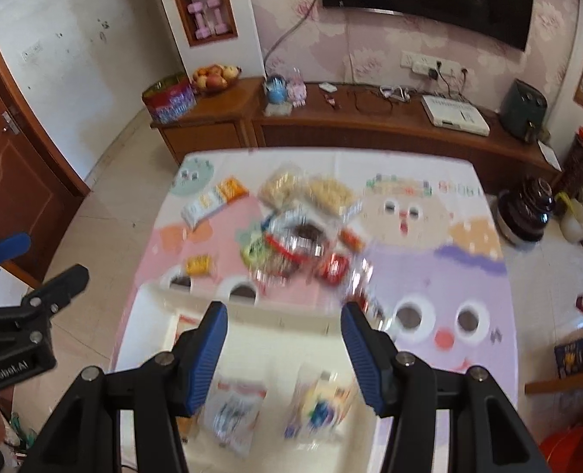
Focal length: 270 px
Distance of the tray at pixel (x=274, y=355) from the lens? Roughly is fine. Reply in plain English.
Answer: 32 cm or so.
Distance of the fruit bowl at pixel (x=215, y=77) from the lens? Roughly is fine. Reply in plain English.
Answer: 104 cm or so.
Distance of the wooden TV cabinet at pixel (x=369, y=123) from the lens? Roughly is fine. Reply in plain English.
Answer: 105 cm or so.
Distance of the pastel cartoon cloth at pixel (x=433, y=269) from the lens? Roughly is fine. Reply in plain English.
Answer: 37 cm or so.
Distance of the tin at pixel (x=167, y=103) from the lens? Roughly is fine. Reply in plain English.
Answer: 96 cm or so.
